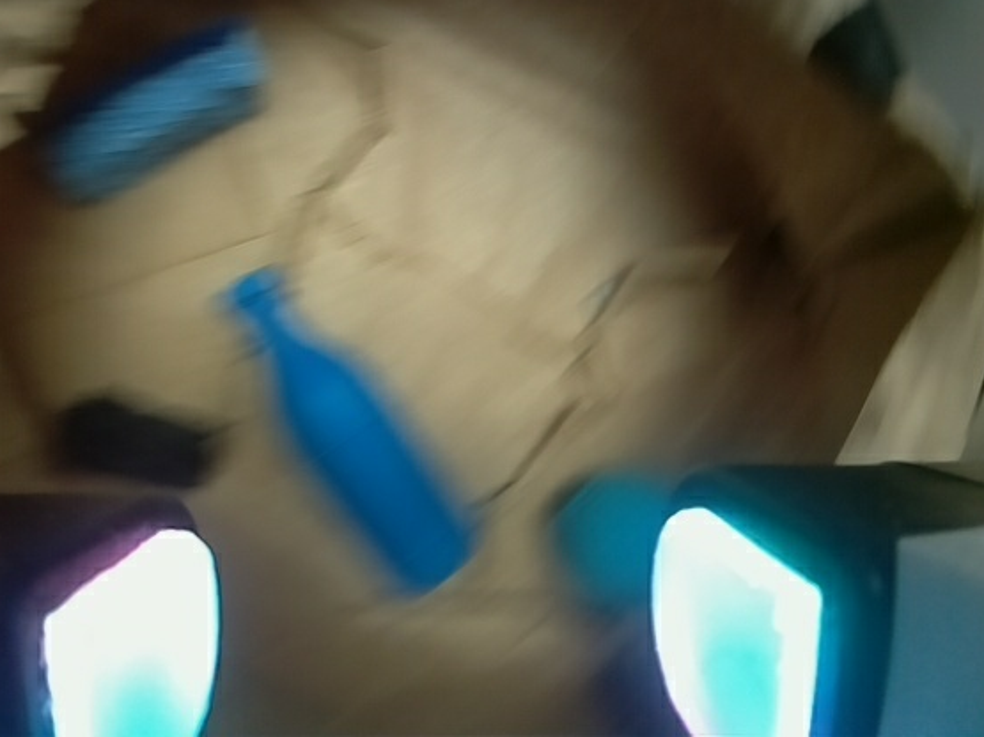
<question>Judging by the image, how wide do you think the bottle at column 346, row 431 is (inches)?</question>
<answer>About 1.1 inches, judging by the image.</answer>
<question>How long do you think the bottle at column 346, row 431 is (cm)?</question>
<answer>Around 10.7 centimeters, longest side.</answer>
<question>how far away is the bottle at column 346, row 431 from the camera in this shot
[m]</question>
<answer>I'd say 0.169 meters.</answer>
